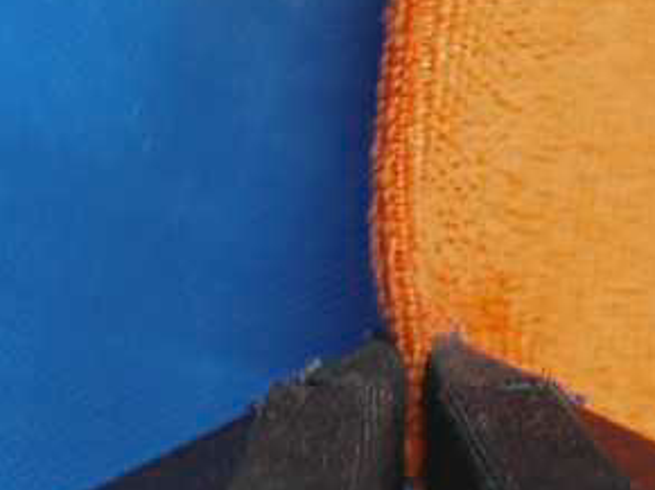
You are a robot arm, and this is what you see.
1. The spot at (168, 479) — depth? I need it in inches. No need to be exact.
Somewhere near 4 in.
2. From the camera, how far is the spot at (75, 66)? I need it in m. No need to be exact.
Close to 0.21 m.
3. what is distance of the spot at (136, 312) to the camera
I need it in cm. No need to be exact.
Roughly 21 cm.
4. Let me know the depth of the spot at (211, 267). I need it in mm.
Close to 208 mm.
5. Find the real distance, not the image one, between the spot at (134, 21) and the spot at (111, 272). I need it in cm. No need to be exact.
Close to 4 cm.
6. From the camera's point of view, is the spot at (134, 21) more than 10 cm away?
yes
